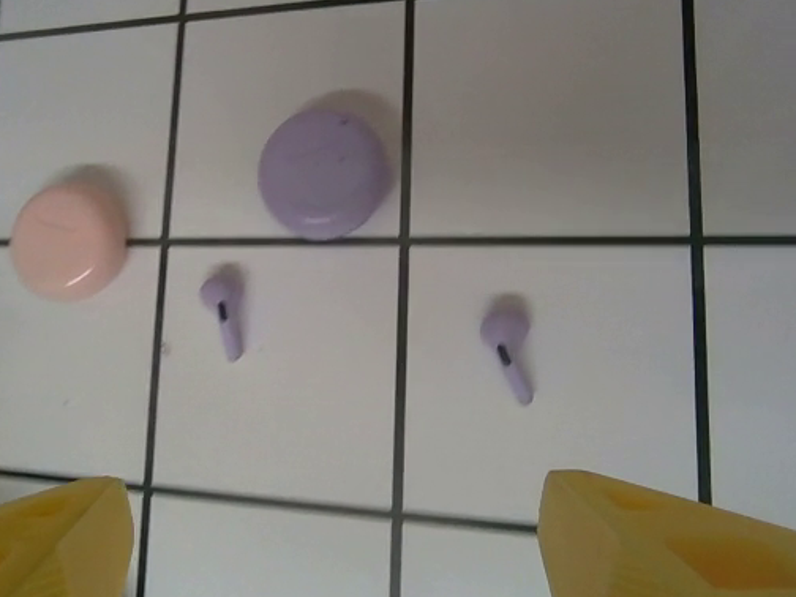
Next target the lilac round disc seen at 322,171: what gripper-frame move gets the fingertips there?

left 2 mm / up 5 mm / forward 153 mm

